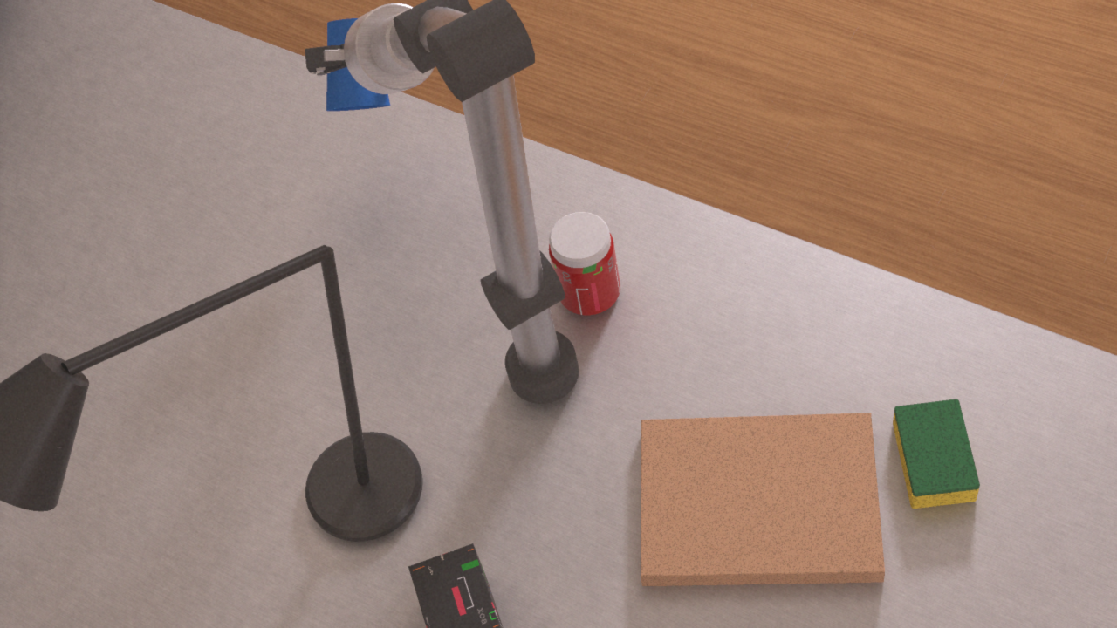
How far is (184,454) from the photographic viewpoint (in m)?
1.589

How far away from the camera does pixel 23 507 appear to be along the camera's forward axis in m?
1.105

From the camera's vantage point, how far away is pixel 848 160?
2542 mm

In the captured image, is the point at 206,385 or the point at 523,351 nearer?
the point at 523,351

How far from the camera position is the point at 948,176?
2.499m

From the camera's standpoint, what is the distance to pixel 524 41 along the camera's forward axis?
1114 millimetres

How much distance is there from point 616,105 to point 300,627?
1.409 metres

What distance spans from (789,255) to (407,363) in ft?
1.367

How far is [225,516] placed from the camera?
154.3 centimetres

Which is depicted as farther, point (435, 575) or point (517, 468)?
point (517, 468)

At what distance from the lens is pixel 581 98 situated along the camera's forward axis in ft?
8.803

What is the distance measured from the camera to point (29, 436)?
1101mm

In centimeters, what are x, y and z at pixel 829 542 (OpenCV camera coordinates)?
(25.0, 21.0, 142.5)

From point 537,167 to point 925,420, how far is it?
0.530 metres

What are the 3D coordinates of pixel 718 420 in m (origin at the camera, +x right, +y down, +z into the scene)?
(0.156, 0.104, 1.508)

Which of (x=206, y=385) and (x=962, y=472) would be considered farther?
(x=206, y=385)

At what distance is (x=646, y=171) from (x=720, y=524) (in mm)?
1213
